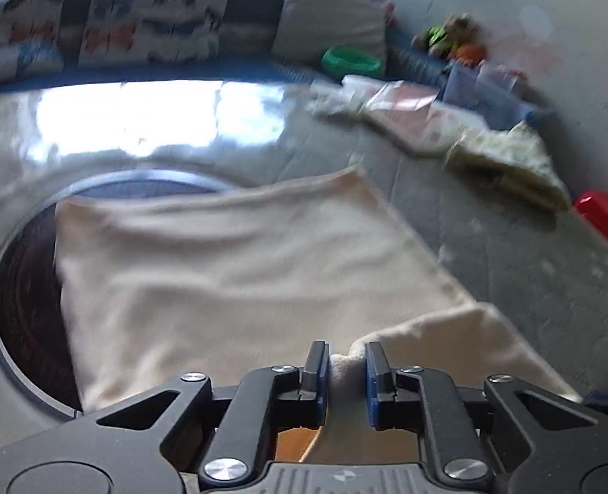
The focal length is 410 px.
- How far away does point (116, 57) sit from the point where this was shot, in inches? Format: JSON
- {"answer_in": 55.2}
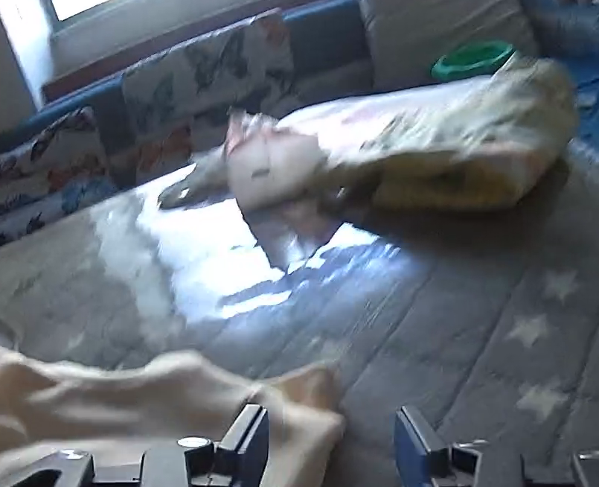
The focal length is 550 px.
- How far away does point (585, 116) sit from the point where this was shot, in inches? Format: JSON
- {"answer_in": 46.7}
